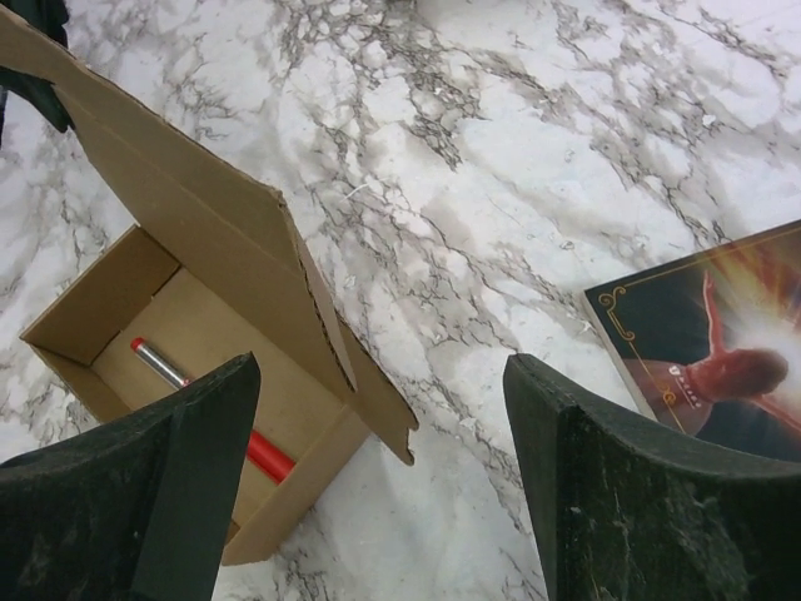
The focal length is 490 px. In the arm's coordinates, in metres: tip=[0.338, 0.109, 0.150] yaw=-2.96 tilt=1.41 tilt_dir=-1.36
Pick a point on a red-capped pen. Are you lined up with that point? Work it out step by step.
Red-capped pen: pixel (263, 451)
Where the gripper would land if lowered straight down: (424, 463)
Offset right in the image ≈ -0.086 m
Offset up in the image ≈ 0.006 m
Image right, in the arm's axes = (cos(yaw), sin(yaw)) = (cos(-2.96), sin(-2.96)) = (-0.984, -0.181)
Image up, in the arm's axes = (-sin(yaw), cos(yaw)) = (0.181, -0.984)
Move = offset right * image right + offset up * image up = -0.086 * (-0.984, -0.181) + 0.006 * (0.181, -0.984) = (0.086, 0.010) m
New position = tip + move = (0.338, 0.109) + (0.086, 0.010) = (0.424, 0.119) m
Length of the move = sqrt(0.086^2 + 0.010^2) = 0.087 m
Lined up (within 0.02 m)? 0.087 >= 0.02, so no
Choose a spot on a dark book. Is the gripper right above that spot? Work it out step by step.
Dark book: pixel (698, 331)
Where the gripper would land if lowered straight down: (424, 463)
Offset right in the image ≈ 0.155 m
Offset up in the image ≈ 0.060 m
Image right, in the arm's axes = (cos(yaw), sin(yaw)) = (cos(-2.96), sin(-2.96)) = (-0.984, -0.181)
Image up, in the arm's axes = (-sin(yaw), cos(yaw)) = (0.181, -0.984)
Move = offset right * image right + offset up * image up = 0.155 * (-0.984, -0.181) + 0.060 * (0.181, -0.984) = (-0.142, -0.087) m
New position = tip + move = (0.338, 0.109) + (-0.142, -0.087) = (0.196, 0.022) m
Length of the move = sqrt((-0.142)^2 + (-0.087)^2) = 0.167 m
Lined up (within 0.02 m)? 0.167 >= 0.02, so no
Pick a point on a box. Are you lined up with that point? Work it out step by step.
Box: pixel (179, 294)
Where the gripper would land if lowered straight down: (424, 463)
Offset right in the image ≈ -0.158 m
Offset up in the image ≈ 0.111 m
Image right, in the arm's axes = (cos(yaw), sin(yaw)) = (cos(-2.96), sin(-2.96)) = (-0.984, -0.181)
Image up, in the arm's axes = (-sin(yaw), cos(yaw)) = (0.181, -0.984)
Move = offset right * image right + offset up * image up = -0.158 * (-0.984, -0.181) + 0.111 * (0.181, -0.984) = (0.176, -0.081) m
New position = tip + move = (0.338, 0.109) + (0.176, -0.081) = (0.514, 0.028) m
Length of the move = sqrt(0.176^2 + (-0.081)^2) = 0.194 m
Lined up (within 0.02 m)? 0.194 >= 0.02, so no
